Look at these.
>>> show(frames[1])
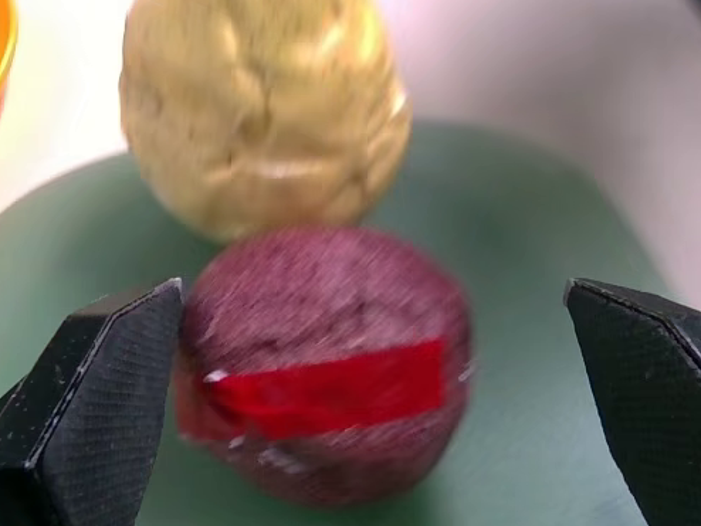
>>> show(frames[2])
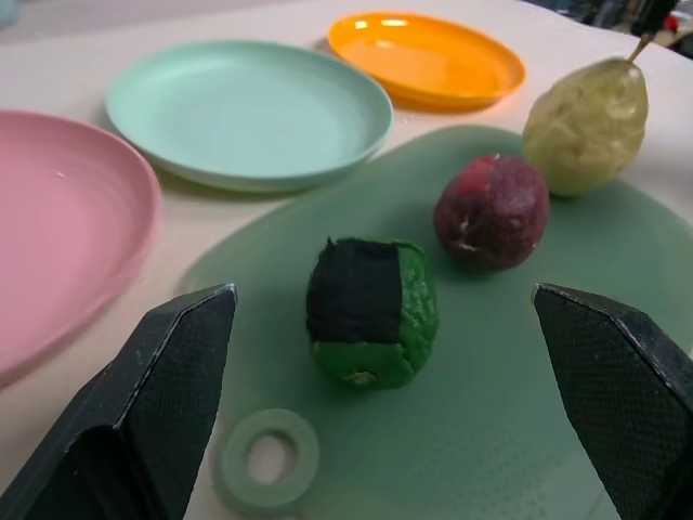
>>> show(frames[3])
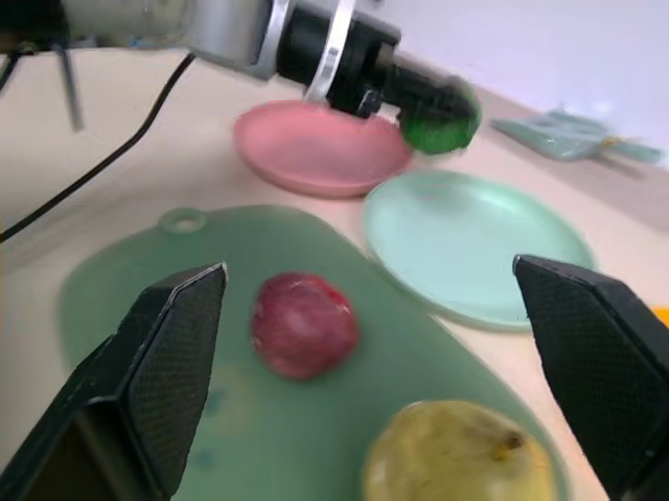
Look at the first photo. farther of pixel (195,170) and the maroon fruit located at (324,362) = pixel (195,170)
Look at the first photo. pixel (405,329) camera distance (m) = 0.095
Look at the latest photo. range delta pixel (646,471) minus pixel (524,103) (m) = -0.630
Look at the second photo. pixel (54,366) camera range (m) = 0.162
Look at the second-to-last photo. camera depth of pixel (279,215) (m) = 0.242
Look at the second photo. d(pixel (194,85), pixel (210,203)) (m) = 0.144
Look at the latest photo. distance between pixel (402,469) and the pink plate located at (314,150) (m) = 0.360
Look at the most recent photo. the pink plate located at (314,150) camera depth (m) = 0.454
